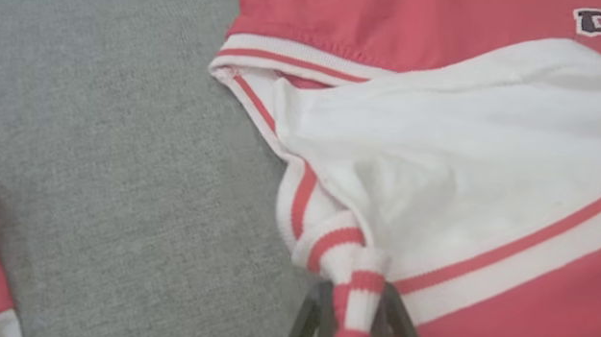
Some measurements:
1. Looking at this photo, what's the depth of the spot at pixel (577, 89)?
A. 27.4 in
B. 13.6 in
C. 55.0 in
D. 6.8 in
D
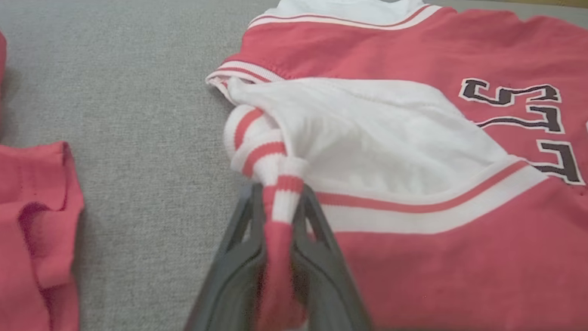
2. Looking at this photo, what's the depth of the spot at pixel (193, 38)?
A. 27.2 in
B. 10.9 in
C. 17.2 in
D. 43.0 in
B
